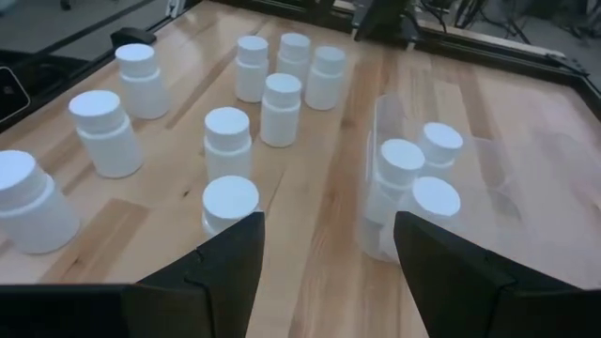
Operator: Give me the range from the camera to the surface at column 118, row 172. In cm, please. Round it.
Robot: 27 cm.
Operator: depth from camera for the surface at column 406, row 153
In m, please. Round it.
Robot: 0.24 m.
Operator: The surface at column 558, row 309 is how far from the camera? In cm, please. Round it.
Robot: 5 cm.
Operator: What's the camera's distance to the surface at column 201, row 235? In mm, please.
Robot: 252 mm.
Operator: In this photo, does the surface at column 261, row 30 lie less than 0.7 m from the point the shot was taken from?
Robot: Yes.
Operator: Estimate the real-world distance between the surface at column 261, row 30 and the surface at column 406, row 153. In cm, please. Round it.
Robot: 41 cm.
